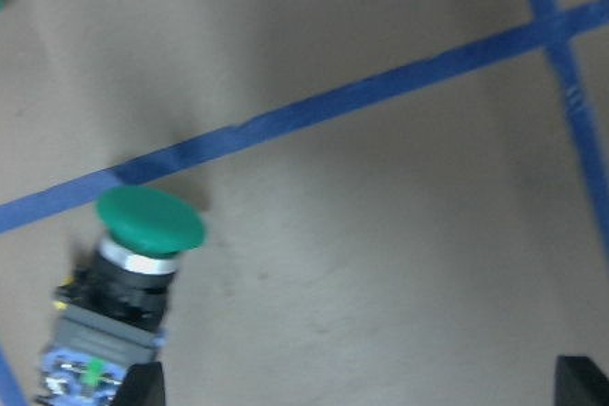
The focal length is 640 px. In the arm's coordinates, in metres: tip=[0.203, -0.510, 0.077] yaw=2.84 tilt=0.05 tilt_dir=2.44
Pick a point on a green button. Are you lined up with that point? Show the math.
Green button: pixel (146, 219)
Spot straight below the gripper: (329, 266)
Error right in the image ≈ -0.062 m
Error up in the image ≈ 0.028 m
Image right, in the arm's axes = (cos(yaw), sin(yaw)) = (cos(2.84), sin(2.84)) = (-0.955, 0.297)
Image up, in the arm's axes = (-sin(yaw), cos(yaw)) = (-0.297, -0.955)
Move = error right × image right + error up × image up = -0.062 × (-0.955, 0.297) + 0.028 × (-0.297, -0.955) = (0.051, -0.045) m
New position = tip + move = (0.203, -0.510) + (0.051, -0.045) = (0.254, -0.555) m
Distance to move = √(0.051² + (-0.045)²) = 0.068 m
Lined up (within 0.02 m)? 0.068 ≥ 0.02, so no
